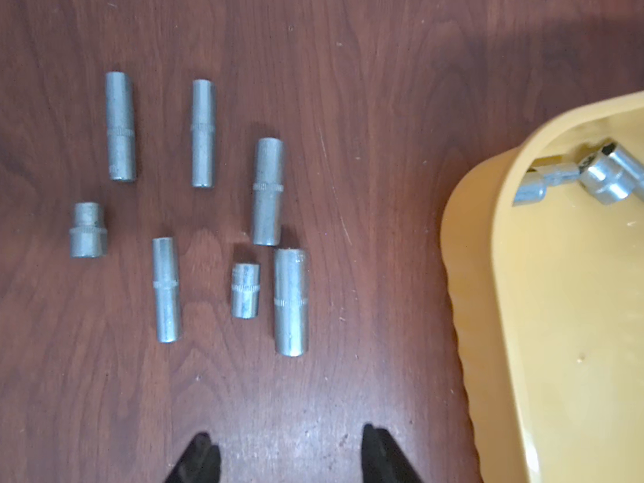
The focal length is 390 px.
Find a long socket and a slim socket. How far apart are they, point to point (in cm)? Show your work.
Long socket: at (165, 267), depth ≈ 18.4 cm
Slim socket: at (119, 89), depth ≈ 17.9 cm
Offset in the image plane ≈ 8.0 cm
Depth offset = 18.4 − 17.9 = 0.5 cm
Total distance = √(offset in the image plane² + depth offset²) = √(8.0² + 0.5²) = 8.0 cm
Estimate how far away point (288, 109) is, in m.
0.200
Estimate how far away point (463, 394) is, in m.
0.214
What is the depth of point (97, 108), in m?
0.188
